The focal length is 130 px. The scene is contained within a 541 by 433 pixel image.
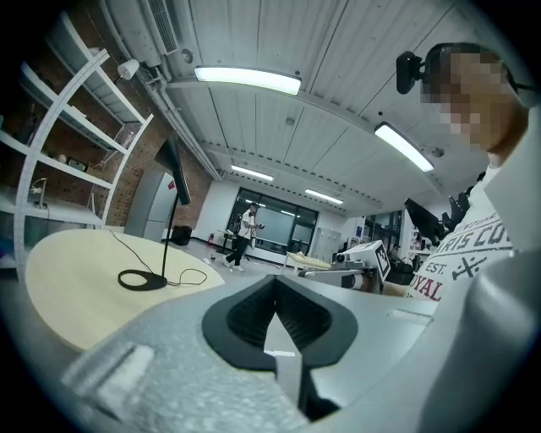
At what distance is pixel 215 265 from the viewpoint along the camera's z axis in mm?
2697

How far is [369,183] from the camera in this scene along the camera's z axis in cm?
257.6

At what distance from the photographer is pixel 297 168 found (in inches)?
122.66

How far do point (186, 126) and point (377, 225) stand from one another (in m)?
8.085

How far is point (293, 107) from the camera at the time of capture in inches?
59.50

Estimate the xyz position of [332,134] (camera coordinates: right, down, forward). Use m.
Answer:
(0.986, -1.276, 1.753)

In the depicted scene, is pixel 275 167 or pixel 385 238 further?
pixel 385 238

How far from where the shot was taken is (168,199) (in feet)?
6.329

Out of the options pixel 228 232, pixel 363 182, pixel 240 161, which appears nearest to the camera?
pixel 363 182

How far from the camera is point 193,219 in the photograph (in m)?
4.112

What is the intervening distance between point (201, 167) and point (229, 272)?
3226 mm

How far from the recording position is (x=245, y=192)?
4.827 metres

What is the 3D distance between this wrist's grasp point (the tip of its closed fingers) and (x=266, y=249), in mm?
4772

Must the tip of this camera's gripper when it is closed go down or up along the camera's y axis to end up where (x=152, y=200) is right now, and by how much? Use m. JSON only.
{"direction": "up", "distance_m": 0.259}

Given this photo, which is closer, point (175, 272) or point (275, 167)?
point (175, 272)

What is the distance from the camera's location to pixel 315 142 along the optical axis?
206.6 cm

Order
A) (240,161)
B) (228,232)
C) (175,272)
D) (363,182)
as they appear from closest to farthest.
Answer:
(175,272)
(363,182)
(240,161)
(228,232)

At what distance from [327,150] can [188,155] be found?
129.72 inches

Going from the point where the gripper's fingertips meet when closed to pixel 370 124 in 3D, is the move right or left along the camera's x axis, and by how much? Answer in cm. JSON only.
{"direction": "right", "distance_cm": 133.6}

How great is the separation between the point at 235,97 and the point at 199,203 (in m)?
3.664

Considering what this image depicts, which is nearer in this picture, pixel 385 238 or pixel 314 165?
pixel 314 165

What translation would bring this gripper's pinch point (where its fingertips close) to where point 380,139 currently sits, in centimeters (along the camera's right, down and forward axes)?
(141.0, -101.4, 110.3)

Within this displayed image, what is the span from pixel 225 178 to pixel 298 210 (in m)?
3.148

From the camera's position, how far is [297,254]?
2894 mm

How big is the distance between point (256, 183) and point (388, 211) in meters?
4.653

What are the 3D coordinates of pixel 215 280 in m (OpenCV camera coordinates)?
(-0.335, 0.397, 0.673)

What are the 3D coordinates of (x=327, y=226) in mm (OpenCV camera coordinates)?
(2254, 501, 4880)
